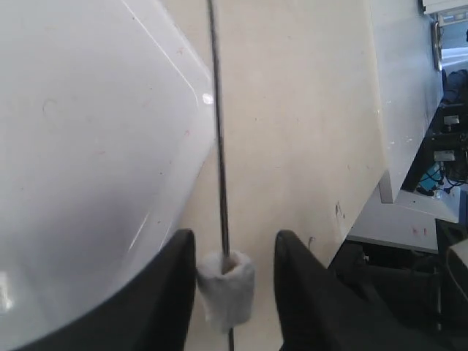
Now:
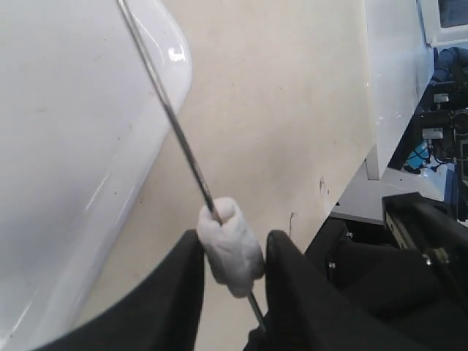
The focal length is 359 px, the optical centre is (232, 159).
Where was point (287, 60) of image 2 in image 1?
[302, 93]
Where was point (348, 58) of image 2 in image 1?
[359, 86]
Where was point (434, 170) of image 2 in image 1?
[447, 191]
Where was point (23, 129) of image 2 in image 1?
[88, 169]
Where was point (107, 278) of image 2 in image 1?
hidden
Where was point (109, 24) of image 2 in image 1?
[154, 75]
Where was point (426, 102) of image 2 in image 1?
[437, 124]
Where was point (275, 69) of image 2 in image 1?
[292, 102]
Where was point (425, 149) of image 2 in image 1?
[437, 171]
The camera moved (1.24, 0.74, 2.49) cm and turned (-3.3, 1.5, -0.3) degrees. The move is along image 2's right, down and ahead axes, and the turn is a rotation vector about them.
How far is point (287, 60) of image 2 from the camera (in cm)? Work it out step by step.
In image 1: (302, 93)
Lens distortion: small
With the camera's turn undone = (302, 93) rotated by (3.3, -1.5, 0.3) degrees = (293, 72)
Parallax in y = 72 - 60 = 12 px
Pixels from centre = 72 - 159 = -87 px
Depth = (focal length * move down - pixels from centre * move ahead) / parallax = (359 * 0.74 - (-87) * 2.49) / 12 = (265.66 - (-216.63)) / 12 = 482.29 / 12 = 40.2 cm
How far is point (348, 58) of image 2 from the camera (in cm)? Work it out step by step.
In image 1: (359, 86)
Lens distortion: small
With the camera's turn undone = (359, 86) rotated by (3.3, -1.5, 0.3) degrees = (351, 66)
Parallax in y = 66 - 58 = 8 px, too small to triangulate
Estimated depth ≈ 61.6 cm
